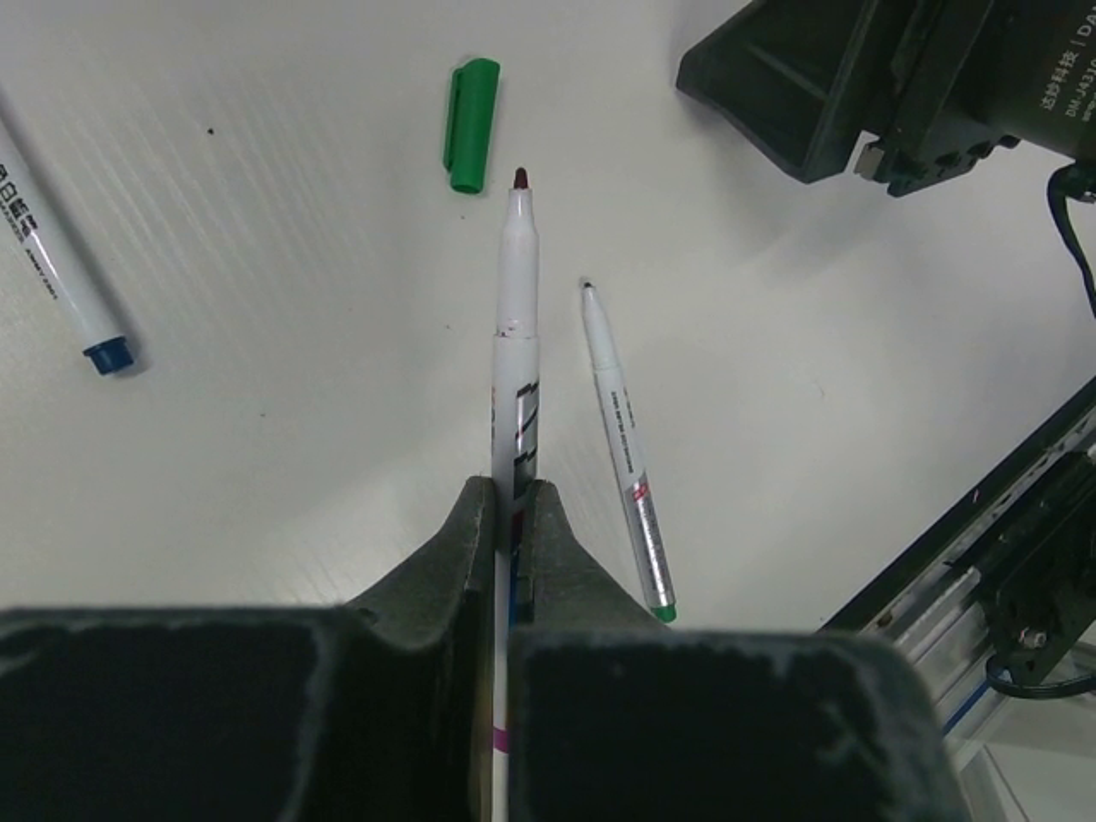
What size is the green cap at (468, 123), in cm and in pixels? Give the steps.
Actual size ≈ 4.3 cm
Edge pixels: (459, 192), (477, 58)
Size in the image = √((477 - 459)² + (192 - 58)²) = 135 px
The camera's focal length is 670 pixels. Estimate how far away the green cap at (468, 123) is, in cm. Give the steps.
Depth = focal length × actual size / size in the image = 670 × 4.3 / 135 = 21.3 cm
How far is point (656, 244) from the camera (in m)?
0.253
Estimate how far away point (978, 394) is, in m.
0.340
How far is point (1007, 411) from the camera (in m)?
0.351
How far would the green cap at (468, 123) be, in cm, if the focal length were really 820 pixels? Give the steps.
Depth = focal length × actual size / size in the image = 820 × 4.3 / 135 = 26.1 cm
